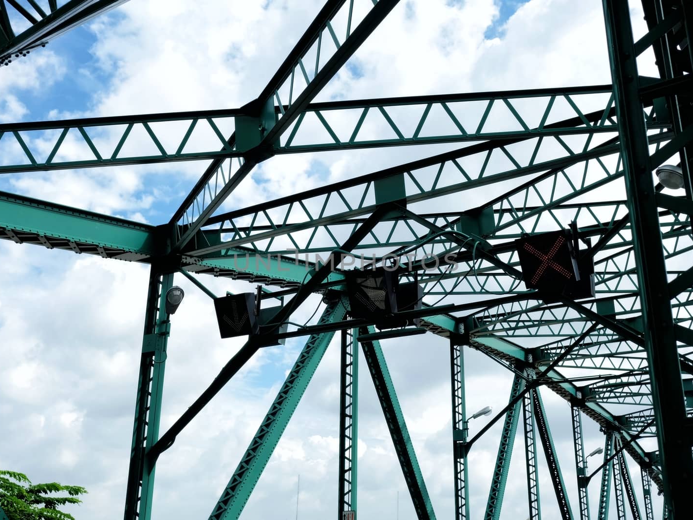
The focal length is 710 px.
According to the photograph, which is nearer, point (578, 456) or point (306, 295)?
point (306, 295)

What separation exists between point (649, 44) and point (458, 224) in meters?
11.2

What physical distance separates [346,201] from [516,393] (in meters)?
15.4

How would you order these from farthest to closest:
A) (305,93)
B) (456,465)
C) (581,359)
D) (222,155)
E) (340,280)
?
1. (581,359)
2. (456,465)
3. (340,280)
4. (222,155)
5. (305,93)

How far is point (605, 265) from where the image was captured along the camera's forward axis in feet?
60.0

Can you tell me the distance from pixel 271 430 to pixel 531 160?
8.63m

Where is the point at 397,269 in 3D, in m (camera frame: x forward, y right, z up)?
(12.78, 0.92, -0.17)

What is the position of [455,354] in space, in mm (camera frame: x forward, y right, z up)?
(23011, 3556, -3081)

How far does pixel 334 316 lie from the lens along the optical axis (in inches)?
725

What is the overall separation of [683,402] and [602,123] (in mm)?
7540

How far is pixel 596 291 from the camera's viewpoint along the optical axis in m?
18.4

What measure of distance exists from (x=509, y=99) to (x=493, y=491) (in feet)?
53.3

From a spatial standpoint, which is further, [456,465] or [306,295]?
[456,465]

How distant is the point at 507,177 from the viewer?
11.5m

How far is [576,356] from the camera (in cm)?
2495

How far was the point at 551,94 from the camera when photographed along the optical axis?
10.8 meters

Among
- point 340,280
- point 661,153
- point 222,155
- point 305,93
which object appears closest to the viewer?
point 661,153

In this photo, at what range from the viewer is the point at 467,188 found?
39.1ft

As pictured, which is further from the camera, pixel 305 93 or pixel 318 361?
pixel 318 361

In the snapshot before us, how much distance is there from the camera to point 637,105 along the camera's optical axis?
432cm

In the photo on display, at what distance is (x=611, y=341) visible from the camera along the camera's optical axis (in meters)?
22.1

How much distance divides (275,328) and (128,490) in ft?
15.1

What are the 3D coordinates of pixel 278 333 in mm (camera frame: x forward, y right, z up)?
(13387, -1286, -1387)
